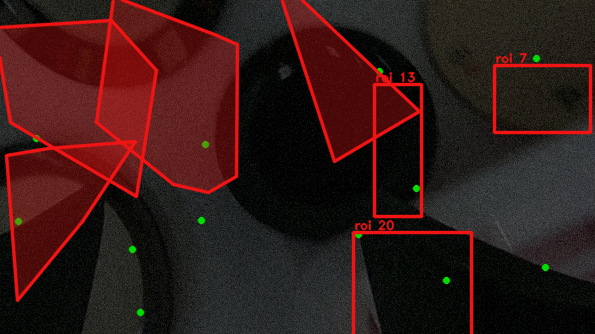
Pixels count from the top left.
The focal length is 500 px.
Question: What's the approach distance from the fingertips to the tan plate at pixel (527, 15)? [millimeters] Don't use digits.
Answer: one hundred ninety-one millimetres

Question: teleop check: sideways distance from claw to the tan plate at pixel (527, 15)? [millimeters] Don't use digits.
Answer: two hundred millimetres to the right

